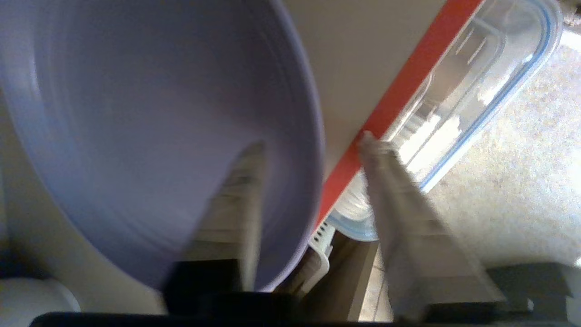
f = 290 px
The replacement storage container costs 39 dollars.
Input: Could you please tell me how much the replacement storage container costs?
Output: 39 dollars
Input: Distance of pixel 558,116 from camera < 200 mm? Return JSON.
Output: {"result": false}
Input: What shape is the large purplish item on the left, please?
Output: It appears to be round, like a plate or shallow bowl.
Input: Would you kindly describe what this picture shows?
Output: The picture shows a gripper's two fingers in front of a large purplish dish, with a red strip and a clear container with a blue rim beside it on a speckled surface.
Input: Which is further off, the red-edged shelf @ 399,96 or the dish @ 159,127? Return JSON.
Output: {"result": "dish"}
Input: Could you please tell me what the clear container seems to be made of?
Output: It seems to be made of clear plastic.
Input: Which sits in front relative to the camera, pixel 370,42 or pixel 108,131? Return JSON.
Output: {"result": "pixel 370,42"}
